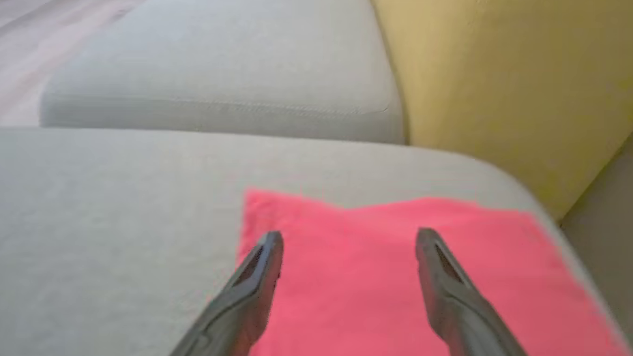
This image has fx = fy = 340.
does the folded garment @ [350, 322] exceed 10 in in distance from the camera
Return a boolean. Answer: False
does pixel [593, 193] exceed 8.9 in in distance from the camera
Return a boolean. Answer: True
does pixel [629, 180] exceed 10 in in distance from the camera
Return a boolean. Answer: True
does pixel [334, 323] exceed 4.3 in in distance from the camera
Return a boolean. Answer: True
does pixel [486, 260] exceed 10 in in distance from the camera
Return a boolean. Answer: False
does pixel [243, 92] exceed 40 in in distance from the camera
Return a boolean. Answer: False
